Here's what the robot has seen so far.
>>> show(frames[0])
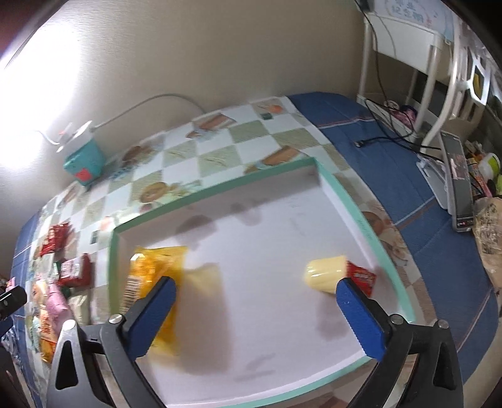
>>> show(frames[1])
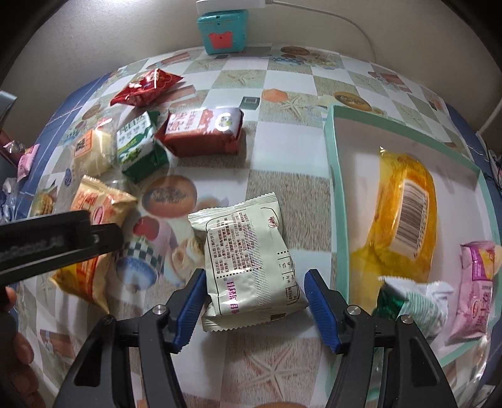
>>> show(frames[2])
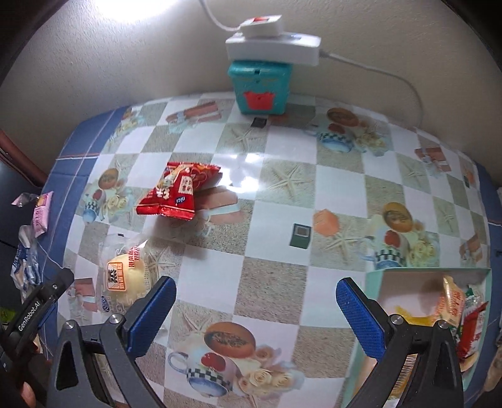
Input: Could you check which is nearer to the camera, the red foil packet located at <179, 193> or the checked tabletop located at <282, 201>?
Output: red foil packet
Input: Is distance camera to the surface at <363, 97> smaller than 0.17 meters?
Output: nope
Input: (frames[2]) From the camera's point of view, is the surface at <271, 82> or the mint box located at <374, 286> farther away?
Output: surface at <271, 82>
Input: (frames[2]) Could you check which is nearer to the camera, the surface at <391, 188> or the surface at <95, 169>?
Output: surface at <391, 188>
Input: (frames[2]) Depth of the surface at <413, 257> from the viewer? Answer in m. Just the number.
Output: 0.175
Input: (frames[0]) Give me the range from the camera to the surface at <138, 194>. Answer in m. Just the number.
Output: 0.276
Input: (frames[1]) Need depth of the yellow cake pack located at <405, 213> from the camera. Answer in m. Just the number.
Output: 0.092
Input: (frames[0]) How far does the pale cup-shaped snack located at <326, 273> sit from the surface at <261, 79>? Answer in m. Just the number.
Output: 0.427
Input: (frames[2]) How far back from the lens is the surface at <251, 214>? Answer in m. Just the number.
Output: 0.208
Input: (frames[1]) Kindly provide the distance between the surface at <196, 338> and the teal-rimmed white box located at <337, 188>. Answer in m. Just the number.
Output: 0.142
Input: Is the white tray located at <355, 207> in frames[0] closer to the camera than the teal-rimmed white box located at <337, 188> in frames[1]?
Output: nope
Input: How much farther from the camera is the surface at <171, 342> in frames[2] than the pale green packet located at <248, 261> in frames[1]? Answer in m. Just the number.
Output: 0.059
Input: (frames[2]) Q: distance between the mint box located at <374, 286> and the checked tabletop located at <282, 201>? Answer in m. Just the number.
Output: 0.131
